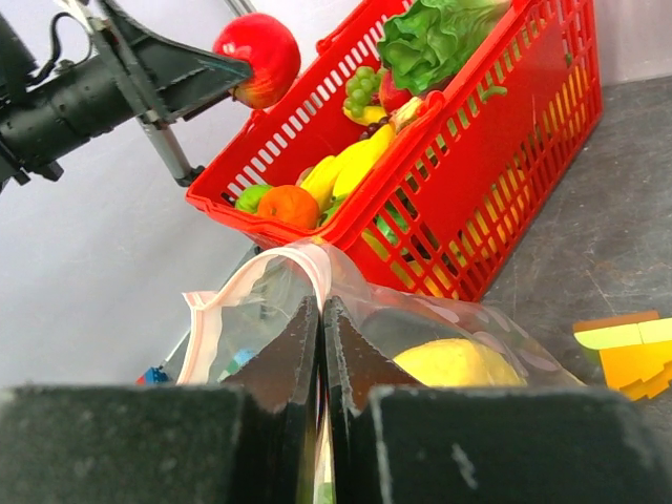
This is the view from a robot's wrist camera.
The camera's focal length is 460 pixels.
- Find the distance between the point at column 245, row 165 and the point at column 644, row 34. (Unit: millimetres)
= 527
- Could you figure out which of the point at column 449, row 185 and the point at column 348, row 27 is farther away?
= point at column 348, row 27
- Say how far the point at column 348, row 27 is from the point at column 423, row 238. (Unit: millimetres)
= 390
- The point at column 423, row 238 — depth in millimetres?
= 407
- camera to the point at column 209, row 455 distance pls
(Unit: millimetres)
= 31
- Which is nearer to us in this shot, the point at column 111, row 122 or the point at column 644, row 34?
= point at column 111, row 122
- In this picture, how far from the camera is the point at column 245, row 165 in millimetres?
= 594
- Please determine how far apart the point at column 111, row 122 and the point at column 209, row 455 are. (Unit: millimetres)
= 424
